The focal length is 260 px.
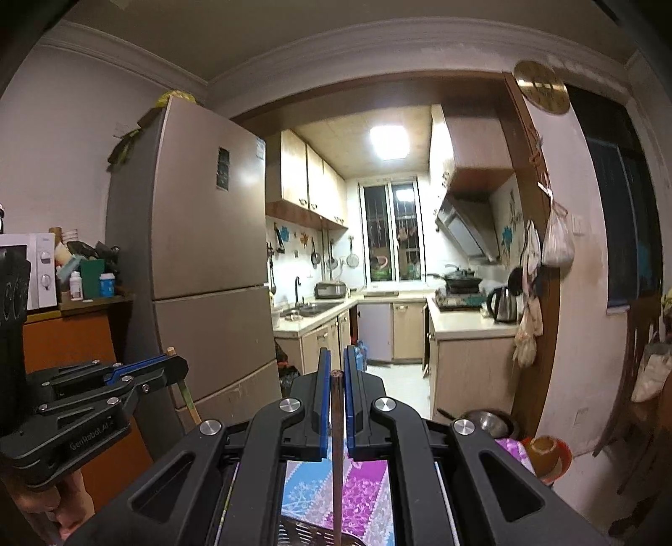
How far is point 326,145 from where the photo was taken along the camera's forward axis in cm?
221.6

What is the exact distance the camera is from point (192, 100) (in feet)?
2.220

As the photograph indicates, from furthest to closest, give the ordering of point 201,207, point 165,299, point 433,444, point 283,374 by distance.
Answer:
1. point 283,374
2. point 201,207
3. point 165,299
4. point 433,444

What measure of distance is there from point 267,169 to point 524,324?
188.8 centimetres

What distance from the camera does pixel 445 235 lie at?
2.934 meters

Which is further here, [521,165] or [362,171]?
[362,171]

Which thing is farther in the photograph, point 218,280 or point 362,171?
point 362,171

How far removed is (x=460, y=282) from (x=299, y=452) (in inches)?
76.69

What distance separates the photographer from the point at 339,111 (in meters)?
1.258

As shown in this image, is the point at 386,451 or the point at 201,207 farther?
the point at 201,207

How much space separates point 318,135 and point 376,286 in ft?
6.539

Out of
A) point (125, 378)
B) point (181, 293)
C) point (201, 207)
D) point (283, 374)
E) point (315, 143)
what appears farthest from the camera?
point (315, 143)

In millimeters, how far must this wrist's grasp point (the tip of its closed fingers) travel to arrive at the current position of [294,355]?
1511

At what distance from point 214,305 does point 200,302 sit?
6.5 cm

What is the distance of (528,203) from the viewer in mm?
972

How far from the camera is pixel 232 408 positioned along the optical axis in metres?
0.839

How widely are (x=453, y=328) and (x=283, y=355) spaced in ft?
3.400

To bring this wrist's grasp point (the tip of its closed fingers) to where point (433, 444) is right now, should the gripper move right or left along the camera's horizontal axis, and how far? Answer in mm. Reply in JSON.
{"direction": "right", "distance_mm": 30}

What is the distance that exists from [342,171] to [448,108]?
6.320 feet

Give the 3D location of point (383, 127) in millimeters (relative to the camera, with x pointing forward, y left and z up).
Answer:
(1900, -418, 1363)

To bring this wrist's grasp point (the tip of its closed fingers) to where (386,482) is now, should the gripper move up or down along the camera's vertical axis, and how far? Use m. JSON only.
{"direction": "down", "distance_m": 0.362}

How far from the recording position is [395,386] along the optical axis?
2293mm

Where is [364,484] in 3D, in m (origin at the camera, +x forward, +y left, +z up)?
(0.408, -0.061, -0.400)

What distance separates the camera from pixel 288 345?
157.1 centimetres

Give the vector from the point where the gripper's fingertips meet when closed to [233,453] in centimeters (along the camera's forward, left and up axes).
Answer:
(-6.5, 3.2, -1.5)

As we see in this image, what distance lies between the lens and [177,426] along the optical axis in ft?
2.161

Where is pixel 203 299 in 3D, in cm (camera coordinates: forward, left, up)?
(78.1, 43.3, -4.4)
